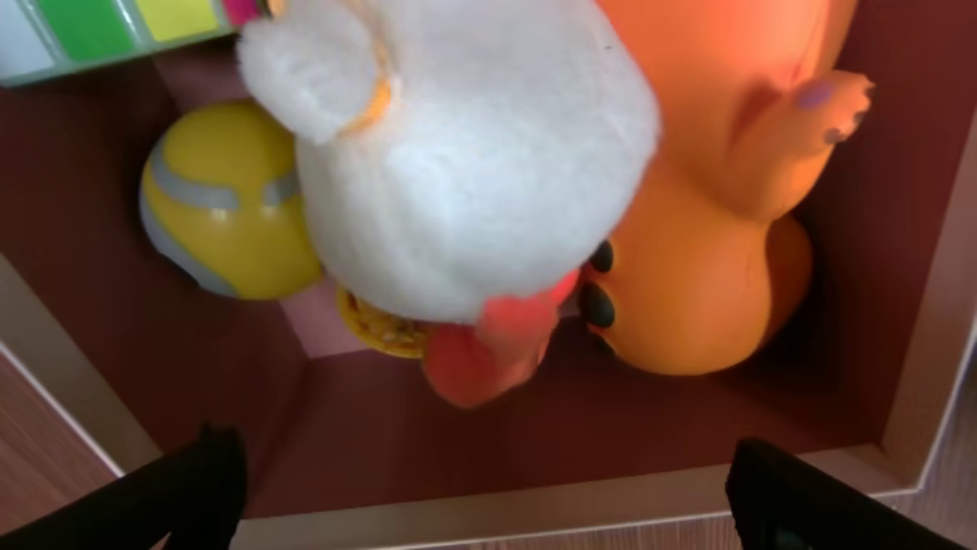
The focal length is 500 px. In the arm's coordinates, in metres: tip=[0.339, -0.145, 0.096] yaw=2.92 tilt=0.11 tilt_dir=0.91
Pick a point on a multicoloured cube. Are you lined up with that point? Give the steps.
Multicoloured cube: pixel (107, 23)
Where the gripper would land: (492, 364)
Gap right in the picture: about -0.080 m
Gap up in the picture: about 0.069 m
Picture right, in the arm's axes = (cos(yaw), sin(yaw)) = (cos(2.92), sin(2.92)) = (-0.976, 0.220)
Picture up, in the arm's axes = (-sin(yaw), cos(yaw)) = (-0.220, -0.976)
Move = gap right * picture right + gap up * picture up = -0.080 * (-0.976, 0.220) + 0.069 * (-0.220, -0.976) = (0.063, -0.085) m
Goal = tip + move = (0.339, -0.145) + (0.063, -0.085) = (0.402, -0.230) m
Distance to move = sqrt(0.063^2 + (-0.085)^2) = 0.106 m
Lined up (within 0.02 m)? 0.106 >= 0.02, so no
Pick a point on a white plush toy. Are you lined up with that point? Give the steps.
White plush toy: pixel (444, 138)
Where the gripper would land: (492, 364)
Gap right in the picture: about -0.008 m
Gap up in the picture: about 0.055 m
Picture right, in the arm's axes = (cos(yaw), sin(yaw)) = (cos(2.92), sin(2.92)) = (-0.976, 0.220)
Picture up, in the arm's axes = (-sin(yaw), cos(yaw)) = (-0.220, -0.976)
Move = gap right * picture right + gap up * picture up = -0.008 * (-0.976, 0.220) + 0.055 * (-0.220, -0.976) = (-0.004, -0.055) m
Goal = tip + move = (0.339, -0.145) + (-0.004, -0.055) = (0.335, -0.200) m
Distance to move = sqrt((-0.004)^2 + (-0.055)^2) = 0.055 m
Lined up (within 0.02 m)? 0.055 >= 0.02, so no
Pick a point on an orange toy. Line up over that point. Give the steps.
Orange toy: pixel (719, 262)
Where the gripper would land: (492, 364)
Gap right in the picture: about 0.053 m
Gap up in the picture: about 0.021 m
Picture right, in the arm's axes = (cos(yaw), sin(yaw)) = (cos(2.92), sin(2.92)) = (-0.976, 0.220)
Picture up, in the arm's axes = (-sin(yaw), cos(yaw)) = (-0.220, -0.976)
Move = gap right * picture right + gap up * picture up = 0.053 * (-0.976, 0.220) + 0.021 * (-0.220, -0.976) = (-0.056, -0.009) m
Goal = tip + move = (0.339, -0.145) + (-0.056, -0.009) = (0.283, -0.154) m
Distance to move = sqrt((-0.056)^2 + (-0.009)^2) = 0.057 m
Lined up before moving (within 0.02 m)? 0.057 >= 0.02, so no
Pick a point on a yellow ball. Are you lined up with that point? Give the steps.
Yellow ball: pixel (228, 199)
Where the gripper would land: (492, 364)
Gap right in the picture: about -0.065 m
Gap up in the picture: about 0.031 m
Picture right, in the arm's axes = (cos(yaw), sin(yaw)) = (cos(2.92), sin(2.92)) = (-0.976, 0.220)
Picture up, in the arm's axes = (-sin(yaw), cos(yaw)) = (-0.220, -0.976)
Move = gap right * picture right + gap up * picture up = -0.065 * (-0.976, 0.220) + 0.031 * (-0.220, -0.976) = (0.057, -0.045) m
Goal = tip + move = (0.339, -0.145) + (0.057, -0.045) = (0.396, -0.190) m
Distance to move = sqrt(0.057^2 + (-0.045)^2) = 0.073 m
Lined up (within 0.02 m)? 0.073 >= 0.02, so no
